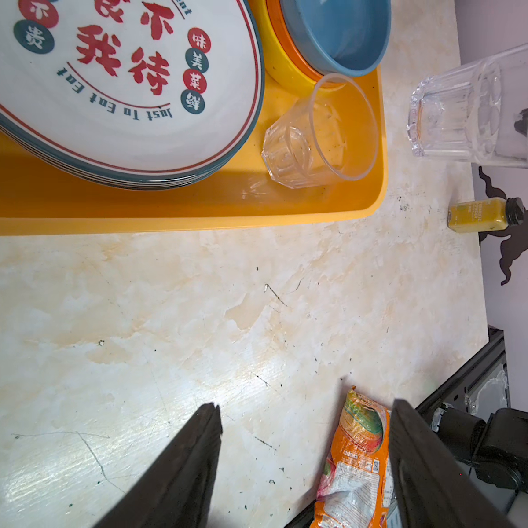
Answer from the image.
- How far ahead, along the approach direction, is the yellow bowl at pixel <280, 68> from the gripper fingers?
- 9.6 inches
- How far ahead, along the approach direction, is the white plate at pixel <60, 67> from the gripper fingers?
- 6.1 inches
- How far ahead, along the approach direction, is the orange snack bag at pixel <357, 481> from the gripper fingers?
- 5.0 inches
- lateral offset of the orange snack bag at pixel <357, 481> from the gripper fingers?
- 2.6 inches to the right
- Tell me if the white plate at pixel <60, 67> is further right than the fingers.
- Nope
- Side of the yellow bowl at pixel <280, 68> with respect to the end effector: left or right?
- Left
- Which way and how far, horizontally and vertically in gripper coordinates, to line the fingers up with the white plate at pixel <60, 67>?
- 5.9 inches to the left, 4.0 inches up
